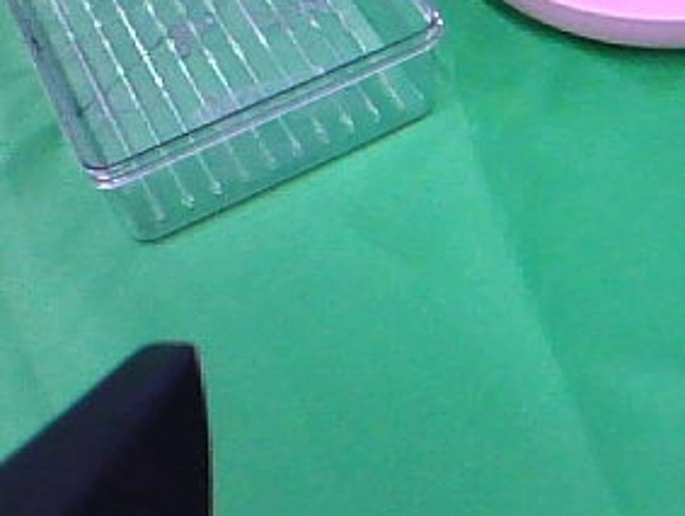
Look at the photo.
Between the spot at [323, 8] and the spot at [390, 330], which is at greater depth? Answer in JSON. Answer: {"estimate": "spot at [323, 8]"}
Estimate, in the real 3D scene, the distance from the spot at [526, 216] to the spot at [528, 88]. [inches] Answer in JSON. Answer: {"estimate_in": 2.4}
What is the distance between the camera and the spot at [361, 69], in inches? Answer in JSON. Answer: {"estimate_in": 16.6}
